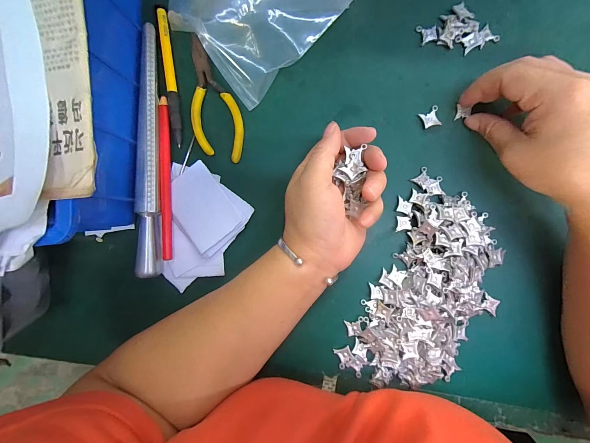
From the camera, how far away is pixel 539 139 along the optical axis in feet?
0.606

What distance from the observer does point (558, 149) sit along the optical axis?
17.8 cm

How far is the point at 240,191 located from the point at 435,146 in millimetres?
190

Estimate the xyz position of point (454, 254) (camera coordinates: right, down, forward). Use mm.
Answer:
(138, 29, 229)

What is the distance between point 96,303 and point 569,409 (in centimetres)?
47.2

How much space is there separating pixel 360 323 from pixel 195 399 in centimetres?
15.0

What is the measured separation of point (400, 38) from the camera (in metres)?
0.252

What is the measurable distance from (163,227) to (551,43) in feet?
1.303

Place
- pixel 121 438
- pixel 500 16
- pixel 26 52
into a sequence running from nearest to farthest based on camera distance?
pixel 121 438, pixel 26 52, pixel 500 16

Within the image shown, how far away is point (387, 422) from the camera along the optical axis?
186 mm

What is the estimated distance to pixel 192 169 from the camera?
10.17 inches

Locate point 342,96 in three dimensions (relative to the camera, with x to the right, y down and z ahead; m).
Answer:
(0.046, -0.120, 0.256)

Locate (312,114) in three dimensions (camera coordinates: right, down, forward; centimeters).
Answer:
(1.7, -10.2, 25.5)

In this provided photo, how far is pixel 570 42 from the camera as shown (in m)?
0.244

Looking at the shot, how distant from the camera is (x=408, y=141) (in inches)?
9.92

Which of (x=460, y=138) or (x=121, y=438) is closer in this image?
(x=121, y=438)

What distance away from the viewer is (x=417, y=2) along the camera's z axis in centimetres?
25.1

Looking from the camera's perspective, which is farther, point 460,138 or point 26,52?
point 460,138

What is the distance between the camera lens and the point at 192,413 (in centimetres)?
19.6

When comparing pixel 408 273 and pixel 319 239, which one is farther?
pixel 408 273

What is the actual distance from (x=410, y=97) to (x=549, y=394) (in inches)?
11.88

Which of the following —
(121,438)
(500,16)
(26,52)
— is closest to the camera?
(121,438)
